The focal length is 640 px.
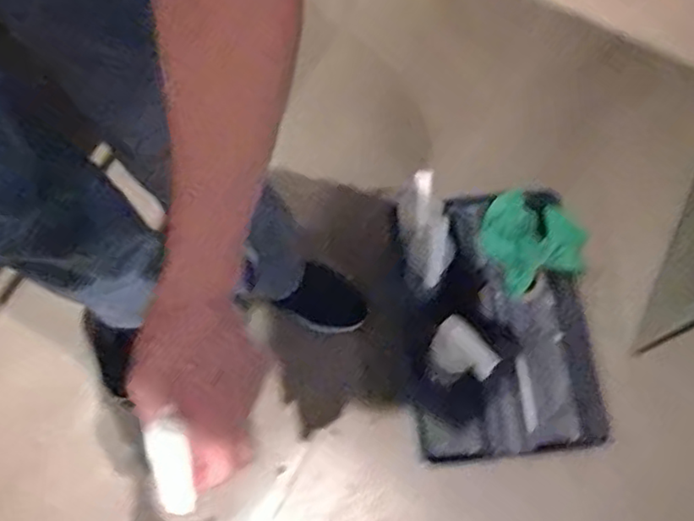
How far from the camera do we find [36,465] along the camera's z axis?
951mm

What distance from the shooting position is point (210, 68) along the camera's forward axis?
34.3 centimetres

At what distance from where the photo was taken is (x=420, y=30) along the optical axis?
49.19 inches

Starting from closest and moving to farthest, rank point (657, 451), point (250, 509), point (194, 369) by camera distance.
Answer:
point (194, 369)
point (250, 509)
point (657, 451)

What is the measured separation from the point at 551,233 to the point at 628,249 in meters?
0.24

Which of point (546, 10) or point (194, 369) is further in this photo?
point (546, 10)

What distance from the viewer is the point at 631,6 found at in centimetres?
122.3

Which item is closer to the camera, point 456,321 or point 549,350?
point 456,321

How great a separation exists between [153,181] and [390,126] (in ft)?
2.08

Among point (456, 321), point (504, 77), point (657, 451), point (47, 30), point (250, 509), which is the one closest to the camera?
point (47, 30)

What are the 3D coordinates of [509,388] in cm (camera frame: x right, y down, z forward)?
(23.3, 18.4, 90.3)

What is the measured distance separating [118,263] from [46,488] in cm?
34.6

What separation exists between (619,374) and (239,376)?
0.86 m

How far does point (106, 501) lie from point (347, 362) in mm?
399

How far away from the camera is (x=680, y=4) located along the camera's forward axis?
121.5 cm

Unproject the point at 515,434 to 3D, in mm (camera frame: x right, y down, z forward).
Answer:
(239, 247, 895)

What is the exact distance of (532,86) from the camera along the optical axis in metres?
1.19

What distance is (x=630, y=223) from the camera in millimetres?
1108

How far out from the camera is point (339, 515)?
0.96 metres

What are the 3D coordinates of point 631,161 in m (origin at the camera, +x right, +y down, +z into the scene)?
(0.503, -0.175, 1.102)

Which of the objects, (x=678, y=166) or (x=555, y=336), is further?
(x=678, y=166)

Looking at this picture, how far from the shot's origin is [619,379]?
43.37 inches

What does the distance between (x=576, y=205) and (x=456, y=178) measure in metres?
0.23
